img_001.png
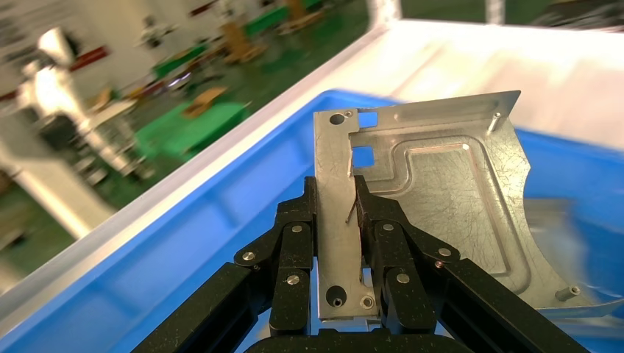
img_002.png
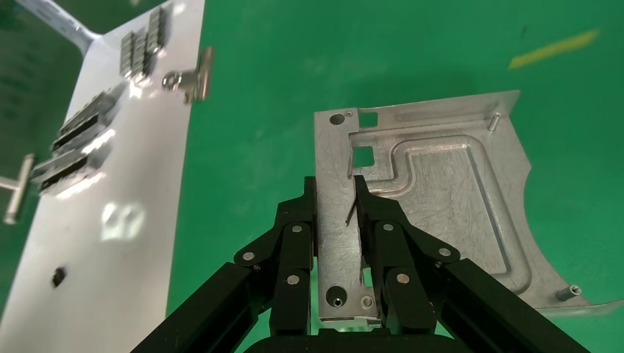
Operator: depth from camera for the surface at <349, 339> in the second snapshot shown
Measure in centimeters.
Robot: 7.0
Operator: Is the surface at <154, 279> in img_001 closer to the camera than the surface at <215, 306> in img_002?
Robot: no
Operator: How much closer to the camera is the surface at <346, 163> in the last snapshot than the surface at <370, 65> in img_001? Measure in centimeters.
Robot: 42.0
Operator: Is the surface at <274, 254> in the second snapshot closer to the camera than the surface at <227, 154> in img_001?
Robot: yes
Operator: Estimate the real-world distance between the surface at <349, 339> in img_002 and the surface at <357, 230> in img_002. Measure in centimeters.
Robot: 7.4
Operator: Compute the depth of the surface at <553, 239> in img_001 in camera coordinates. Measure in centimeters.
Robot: 26.9
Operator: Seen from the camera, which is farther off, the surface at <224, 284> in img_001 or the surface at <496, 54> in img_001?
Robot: surface at <496, 54> in img_001
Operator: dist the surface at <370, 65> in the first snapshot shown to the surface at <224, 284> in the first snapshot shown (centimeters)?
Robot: 56.2
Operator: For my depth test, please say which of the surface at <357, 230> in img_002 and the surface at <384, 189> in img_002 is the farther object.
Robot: surface at <384, 189> in img_002
